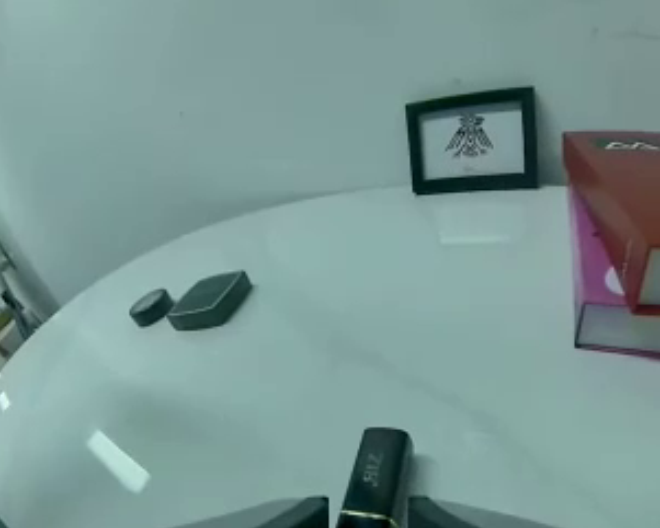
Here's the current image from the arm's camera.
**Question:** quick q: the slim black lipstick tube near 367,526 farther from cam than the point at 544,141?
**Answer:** Nope

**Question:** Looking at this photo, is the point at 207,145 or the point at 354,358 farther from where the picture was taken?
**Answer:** The point at 207,145

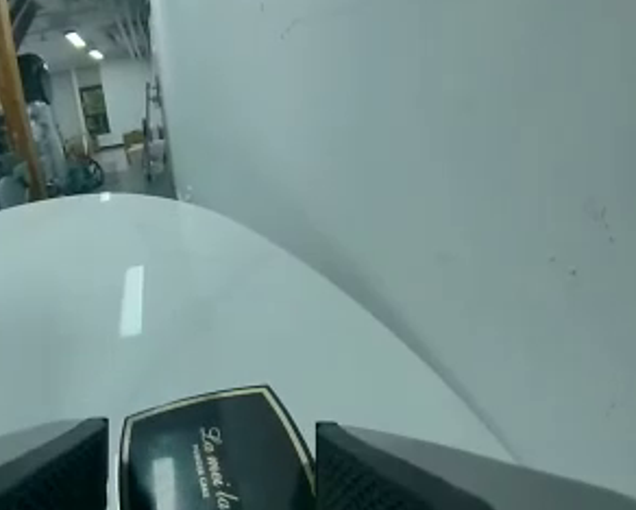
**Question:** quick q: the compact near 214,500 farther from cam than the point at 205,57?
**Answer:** Nope

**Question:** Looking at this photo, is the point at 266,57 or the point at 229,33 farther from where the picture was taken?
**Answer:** The point at 229,33

